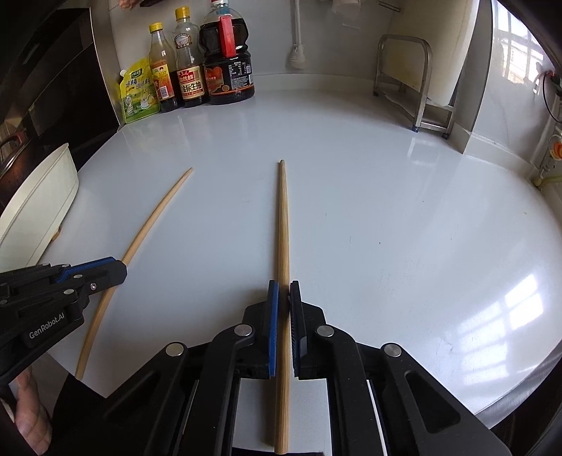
Q1. Give me the depth of the spot at (253, 312).
A1. Approx. 9.4 centimeters

Q2. How far does the spot at (188, 313) sit from the spot at (244, 263)?
A2. Approx. 5.2 centimeters

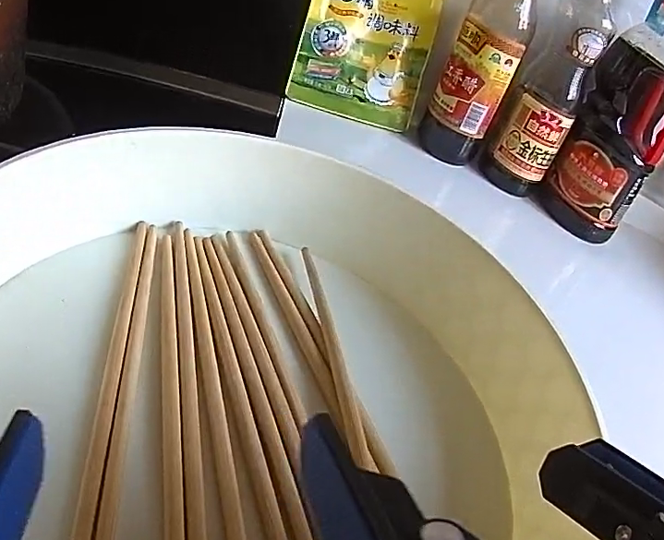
Q3. Give me the depth of the spot at (390, 44).
A3. Approx. 51.4 centimeters

Q4. How far does the spot at (572, 436) sit from the spot at (390, 44)?
A4. Approx. 40.4 centimeters

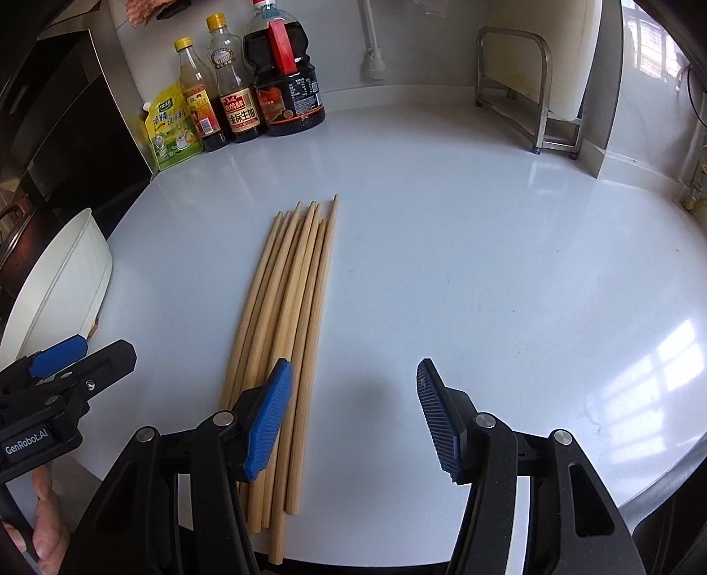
Q5. Give me the depth of the spot at (419, 469).
A5. Approx. 10.9 centimeters

Q6. How far does the spot at (419, 469) sit from the spot at (147, 180)?
A6. Approx. 66.4 centimeters

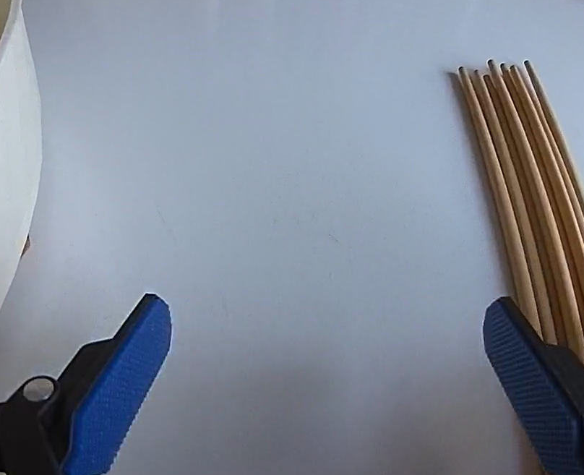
Q7. Give me the depth of the spot at (157, 108).
A7. Approx. 21.3 centimeters

Q8. How far does the spot at (157, 108) sit from the spot at (444, 414)?
A8. Approx. 19.3 centimeters

